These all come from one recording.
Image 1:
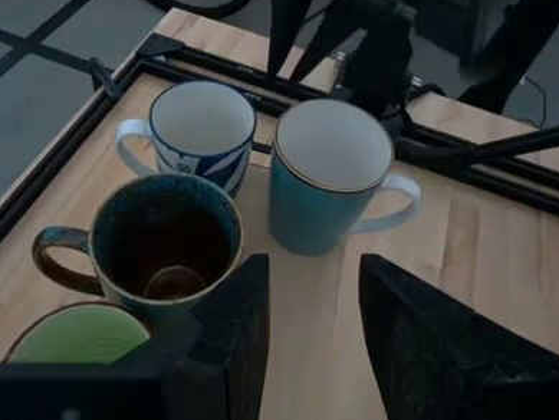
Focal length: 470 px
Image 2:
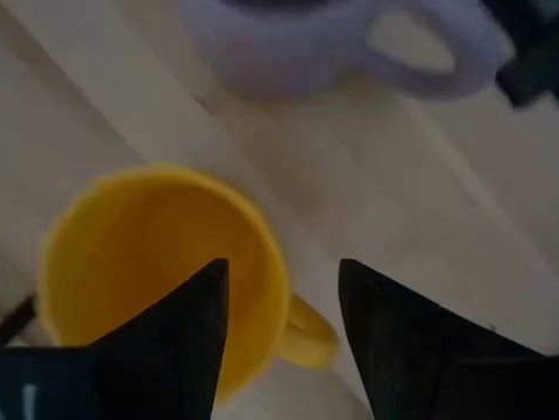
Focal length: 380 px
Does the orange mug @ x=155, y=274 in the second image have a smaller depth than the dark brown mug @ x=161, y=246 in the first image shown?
Yep
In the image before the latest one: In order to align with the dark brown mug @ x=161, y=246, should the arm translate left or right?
Left
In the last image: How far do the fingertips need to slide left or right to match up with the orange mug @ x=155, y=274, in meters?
Left by 0.07 m
